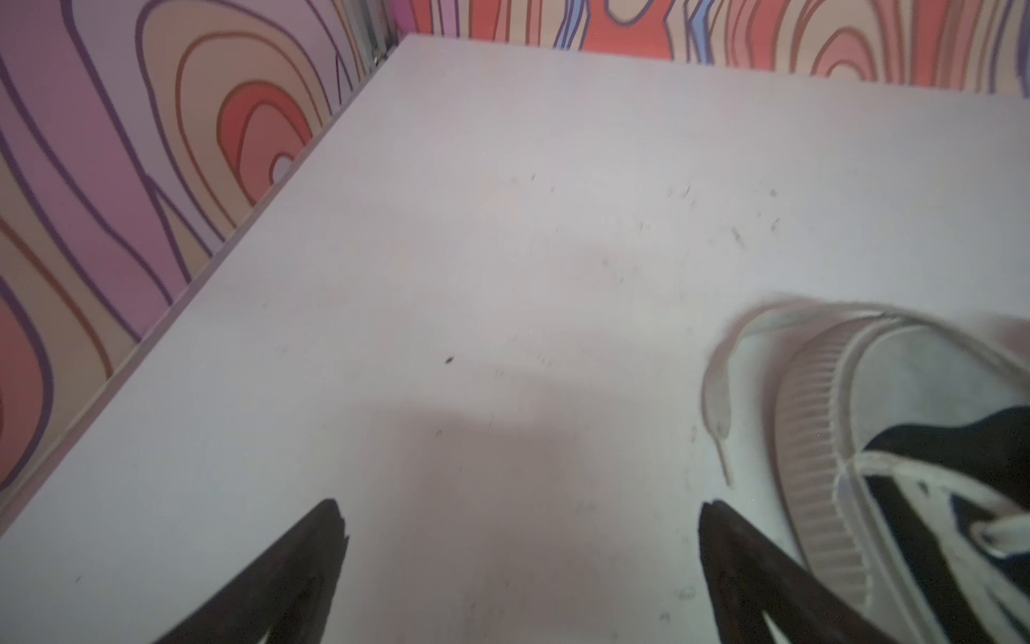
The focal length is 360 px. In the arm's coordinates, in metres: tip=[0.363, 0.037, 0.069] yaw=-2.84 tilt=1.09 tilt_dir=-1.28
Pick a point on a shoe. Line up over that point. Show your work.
Shoe: at (903, 421)
Spot straight below the gripper: (514, 543)
Offset right in the picture ≈ 0.138 m
Offset up in the picture ≈ 0.030 m
Picture right, in the arm's axes = (cos(yaw), sin(yaw)) = (cos(-2.84), sin(-2.84)) = (-0.955, -0.297)
Picture up, in the arm's axes = (-sin(yaw), cos(yaw)) = (0.297, -0.955)
Move = offset right × picture right + offset up × picture up = 0.138 × (-0.955, -0.297) + 0.030 × (0.297, -0.955) = (-0.123, -0.070) m
Goal = tip + move = (0.363, 0.037) + (-0.123, -0.070) = (0.240, -0.033) m
Distance to move = √((-0.123)² + (-0.070)²) = 0.142 m
Lined up already (within 0.02 m)? 0.142 ≥ 0.02, so no
